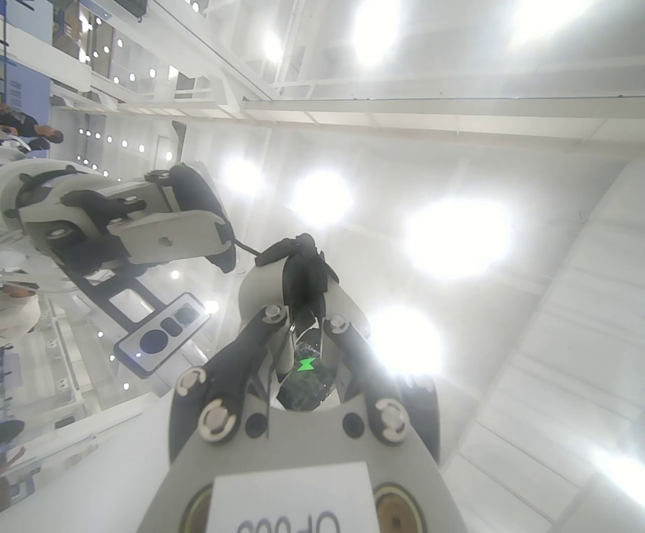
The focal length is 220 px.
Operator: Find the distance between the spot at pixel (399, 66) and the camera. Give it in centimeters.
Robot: Around 254.7 centimeters.
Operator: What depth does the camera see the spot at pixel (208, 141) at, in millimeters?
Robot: Roughly 4569 millimeters.
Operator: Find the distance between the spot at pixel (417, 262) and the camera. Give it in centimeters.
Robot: Depth: 241.9 centimeters.
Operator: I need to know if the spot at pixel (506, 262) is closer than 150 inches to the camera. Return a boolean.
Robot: True
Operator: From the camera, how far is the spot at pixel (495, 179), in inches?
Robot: 81.1 inches or so.
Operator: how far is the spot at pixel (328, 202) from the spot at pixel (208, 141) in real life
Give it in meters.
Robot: About 3.297 meters, straight-line.
